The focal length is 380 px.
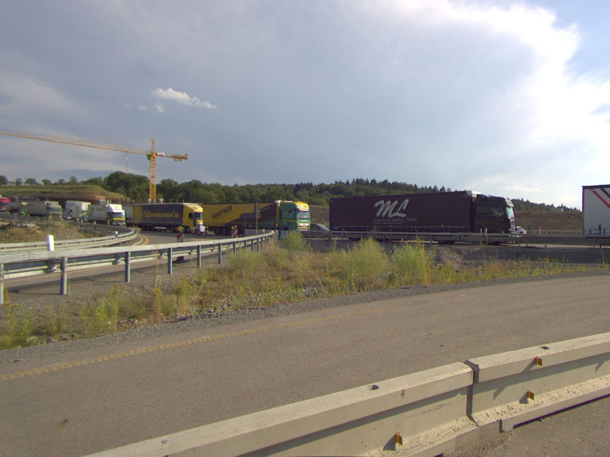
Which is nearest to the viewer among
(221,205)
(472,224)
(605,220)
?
(605,220)

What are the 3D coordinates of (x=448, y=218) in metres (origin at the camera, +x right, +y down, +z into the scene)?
(11.49, -0.81, 29.27)

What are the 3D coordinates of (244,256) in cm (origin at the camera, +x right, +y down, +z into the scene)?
(-227, 101, 1451)

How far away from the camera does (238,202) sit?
4577 centimetres

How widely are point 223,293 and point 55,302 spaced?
13.8 ft

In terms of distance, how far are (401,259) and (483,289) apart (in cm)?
487

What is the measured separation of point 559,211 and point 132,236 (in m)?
49.8

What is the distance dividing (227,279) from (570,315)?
9276mm

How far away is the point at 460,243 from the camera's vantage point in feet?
82.0

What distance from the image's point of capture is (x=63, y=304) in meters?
8.59

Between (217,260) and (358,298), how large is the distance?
35.0 ft

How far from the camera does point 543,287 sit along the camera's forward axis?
833cm

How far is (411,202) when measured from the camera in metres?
31.2

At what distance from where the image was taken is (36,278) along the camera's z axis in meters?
10.8

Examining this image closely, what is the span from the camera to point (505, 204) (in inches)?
1057

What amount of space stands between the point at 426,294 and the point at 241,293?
5.82 m

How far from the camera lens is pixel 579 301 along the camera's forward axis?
22.7ft

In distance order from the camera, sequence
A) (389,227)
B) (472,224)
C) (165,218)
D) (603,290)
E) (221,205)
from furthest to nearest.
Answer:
(165,218), (221,205), (389,227), (472,224), (603,290)

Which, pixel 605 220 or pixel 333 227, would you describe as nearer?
pixel 605 220

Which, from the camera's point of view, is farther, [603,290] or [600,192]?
[600,192]

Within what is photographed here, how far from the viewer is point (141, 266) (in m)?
13.3

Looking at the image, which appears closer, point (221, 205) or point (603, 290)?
point (603, 290)

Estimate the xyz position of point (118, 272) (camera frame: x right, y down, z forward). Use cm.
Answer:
(-574, 130, 1206)
